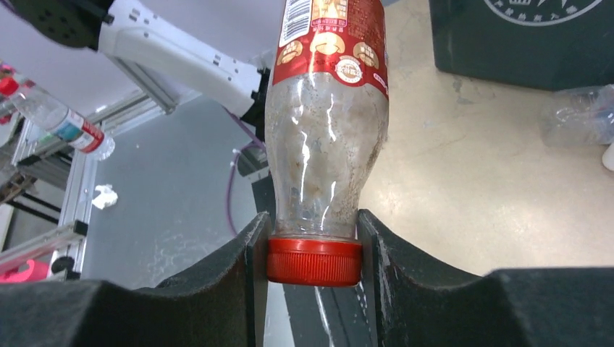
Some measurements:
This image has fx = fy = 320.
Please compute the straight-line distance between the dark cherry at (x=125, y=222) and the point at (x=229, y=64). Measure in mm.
I can't see the dark cherry here.
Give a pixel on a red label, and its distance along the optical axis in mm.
(x=329, y=45), 151 mm
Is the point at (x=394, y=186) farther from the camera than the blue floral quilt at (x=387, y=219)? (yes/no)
No blue floral quilt in view, so I can't say.
